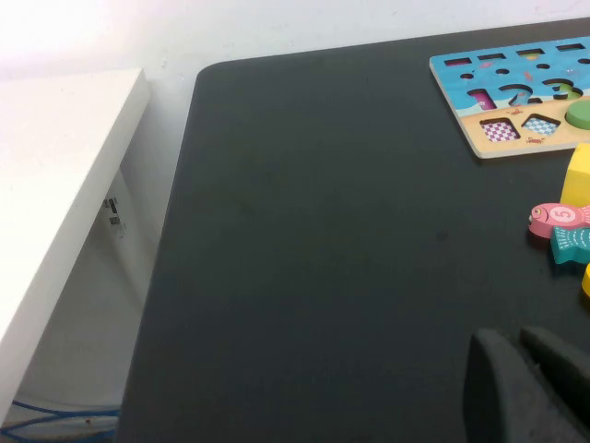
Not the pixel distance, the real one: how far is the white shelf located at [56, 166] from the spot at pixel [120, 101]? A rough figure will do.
12 centimetres
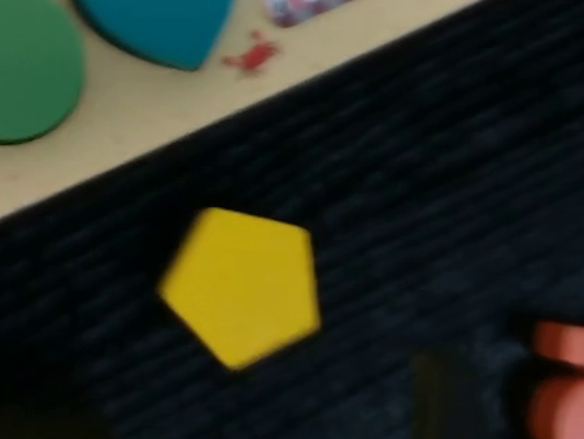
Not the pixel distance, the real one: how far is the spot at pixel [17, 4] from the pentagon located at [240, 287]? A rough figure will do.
8 centimetres
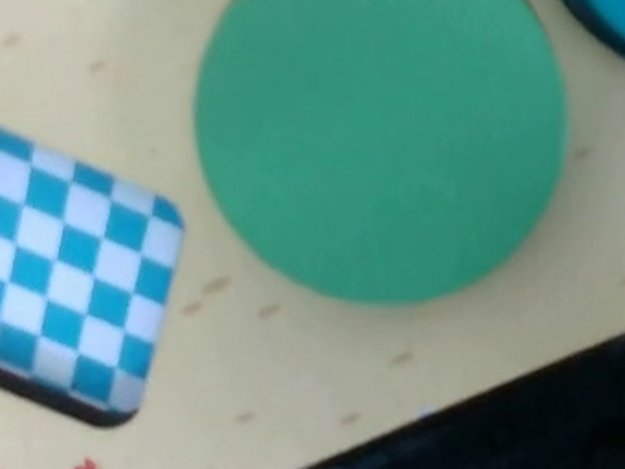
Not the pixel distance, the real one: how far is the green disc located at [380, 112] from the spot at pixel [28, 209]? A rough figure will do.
4 centimetres
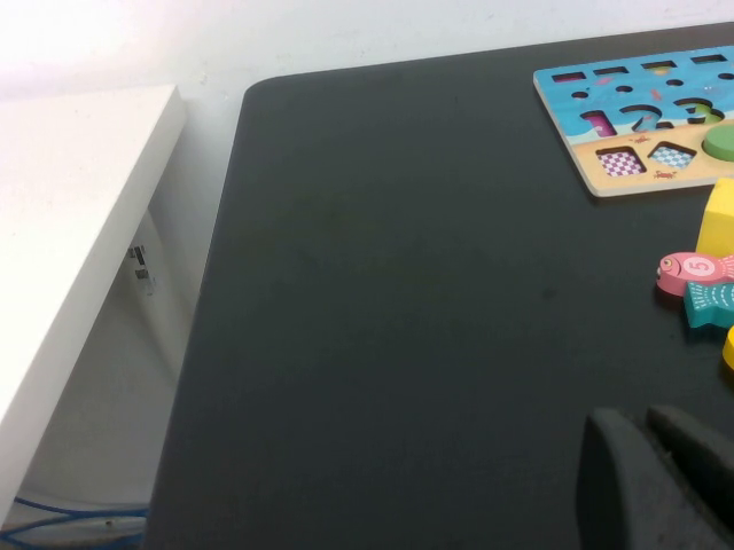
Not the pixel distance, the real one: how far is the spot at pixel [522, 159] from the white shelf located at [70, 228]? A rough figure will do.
32 centimetres
